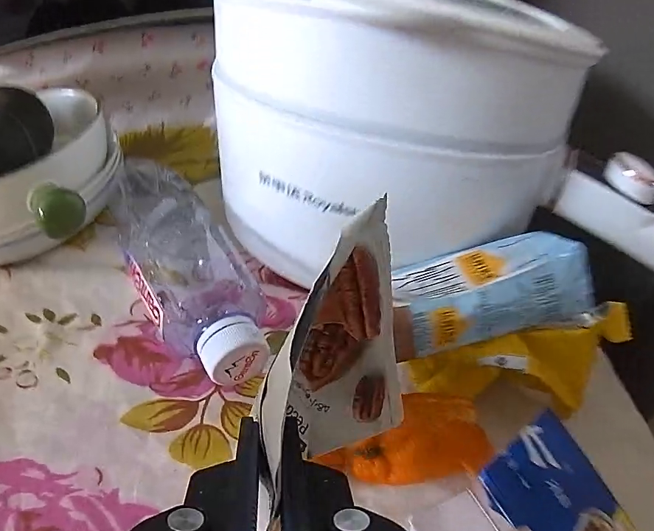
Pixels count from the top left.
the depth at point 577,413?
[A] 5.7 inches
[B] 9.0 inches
[B] 9.0 inches
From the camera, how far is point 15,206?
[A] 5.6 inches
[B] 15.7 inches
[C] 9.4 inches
[C] 9.4 inches
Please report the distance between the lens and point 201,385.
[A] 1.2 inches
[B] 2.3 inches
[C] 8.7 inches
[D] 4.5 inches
[C] 8.7 inches
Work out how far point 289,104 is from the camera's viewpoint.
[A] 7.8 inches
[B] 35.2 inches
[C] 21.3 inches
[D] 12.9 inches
[A] 7.8 inches
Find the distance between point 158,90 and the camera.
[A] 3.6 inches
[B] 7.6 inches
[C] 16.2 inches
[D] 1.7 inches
[C] 16.2 inches
